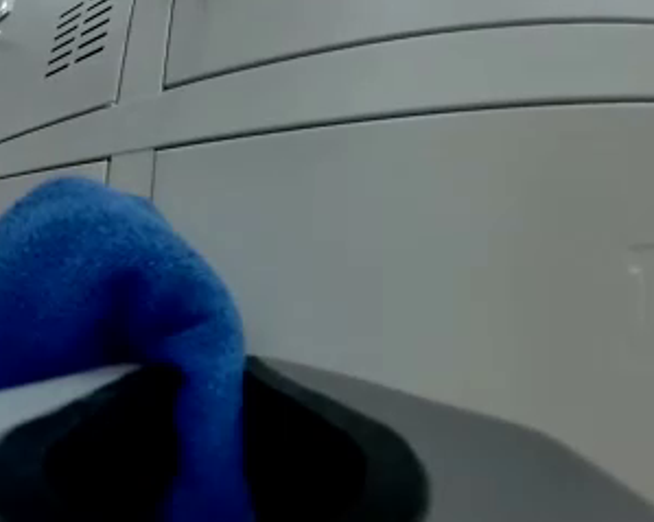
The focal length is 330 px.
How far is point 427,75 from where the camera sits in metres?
0.109

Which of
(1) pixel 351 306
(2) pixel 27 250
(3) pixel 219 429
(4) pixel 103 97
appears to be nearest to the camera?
(2) pixel 27 250

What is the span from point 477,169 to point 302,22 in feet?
0.288

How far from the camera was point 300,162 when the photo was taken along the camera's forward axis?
0.383 ft

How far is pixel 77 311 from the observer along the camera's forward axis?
0.074 metres

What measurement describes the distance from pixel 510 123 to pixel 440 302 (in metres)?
0.061

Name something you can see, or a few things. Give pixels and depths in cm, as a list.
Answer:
- door [469, 274]: 10.8 cm
- cloth [108, 339]: 8.2 cm

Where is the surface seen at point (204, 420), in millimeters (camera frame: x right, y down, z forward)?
(-33, 49, 92)

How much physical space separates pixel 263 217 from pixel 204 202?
0.027 m

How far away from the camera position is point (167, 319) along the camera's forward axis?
0.290 ft

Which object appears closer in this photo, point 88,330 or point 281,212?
point 88,330

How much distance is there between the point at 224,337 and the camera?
0.096 meters

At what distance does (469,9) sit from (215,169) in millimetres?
116

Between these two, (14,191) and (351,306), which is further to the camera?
(14,191)

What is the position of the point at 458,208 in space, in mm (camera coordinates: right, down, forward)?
(42, -15, 108)

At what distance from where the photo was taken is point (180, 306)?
89 mm

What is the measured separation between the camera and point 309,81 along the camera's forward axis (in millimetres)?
116

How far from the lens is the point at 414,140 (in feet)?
0.361
